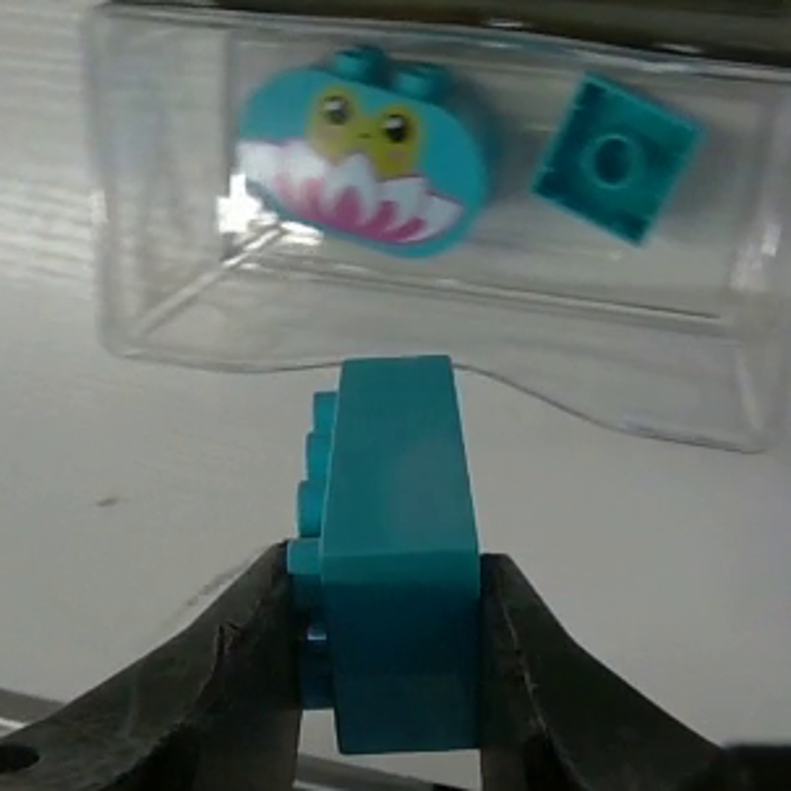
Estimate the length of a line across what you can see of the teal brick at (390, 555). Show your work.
True size ≈ 2.5 cm
Endpoints: (285, 560), (478, 552)
Size in pixels = √((478 − 285)² + (560 − 552)²) = 193 px
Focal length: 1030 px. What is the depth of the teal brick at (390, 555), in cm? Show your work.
Depth = focal length × true size / size in pixels = 1030 × 2.5 / 193 = 13.3 cm
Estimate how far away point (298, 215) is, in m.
0.26
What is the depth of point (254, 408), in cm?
32.6
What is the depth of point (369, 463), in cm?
14.2
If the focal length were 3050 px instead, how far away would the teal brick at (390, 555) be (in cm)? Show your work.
Depth = focal length × true size / size in pixels = 3050 × 2.5 / 193 = 39.5 cm
